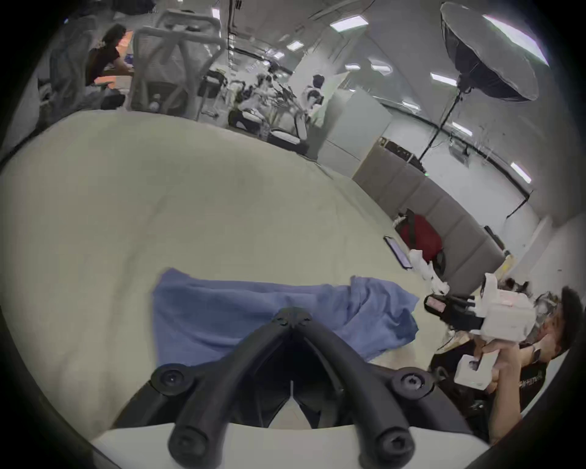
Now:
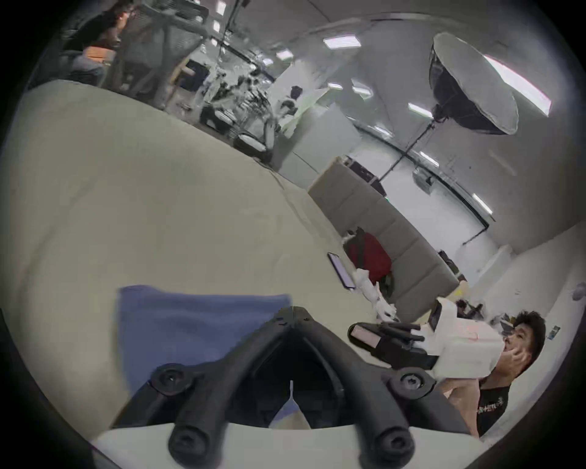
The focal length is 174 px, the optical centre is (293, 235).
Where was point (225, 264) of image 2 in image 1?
[309, 253]
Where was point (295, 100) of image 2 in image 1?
[319, 89]
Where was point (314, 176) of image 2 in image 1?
[355, 162]
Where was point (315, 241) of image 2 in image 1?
[371, 226]
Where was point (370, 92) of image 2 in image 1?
[389, 68]
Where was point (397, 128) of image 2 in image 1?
[424, 101]
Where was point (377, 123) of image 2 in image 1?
[404, 98]
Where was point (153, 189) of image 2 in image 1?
[228, 194]
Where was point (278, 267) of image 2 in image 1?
[349, 252]
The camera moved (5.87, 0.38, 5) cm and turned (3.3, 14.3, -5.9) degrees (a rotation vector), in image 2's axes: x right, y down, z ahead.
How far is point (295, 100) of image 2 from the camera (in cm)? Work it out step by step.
Match in image 1: (319, 89)
Lens distortion: too large to triangulate
Depth ≈ 228.1 cm
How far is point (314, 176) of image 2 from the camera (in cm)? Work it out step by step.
Match in image 1: (355, 162)
Lens distortion: too large to triangulate
Depth ≈ 335.6 cm
